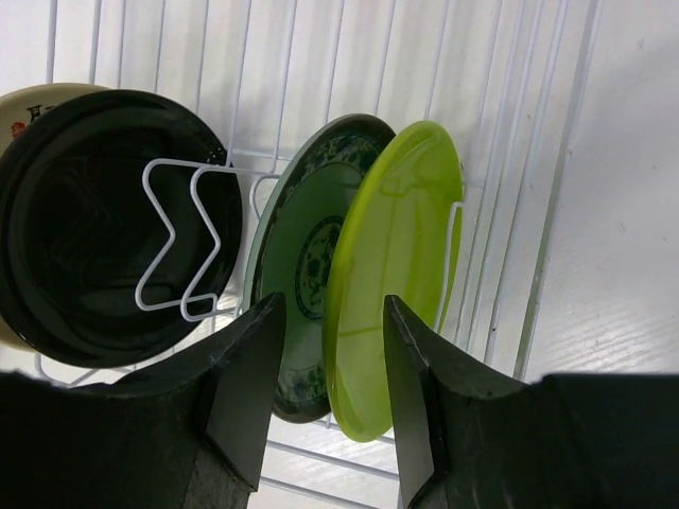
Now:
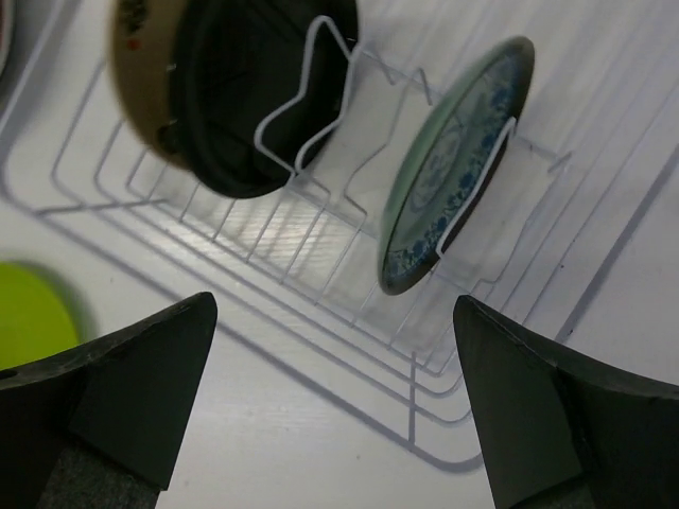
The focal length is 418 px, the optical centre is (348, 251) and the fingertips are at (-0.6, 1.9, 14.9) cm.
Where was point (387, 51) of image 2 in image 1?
[262, 136]
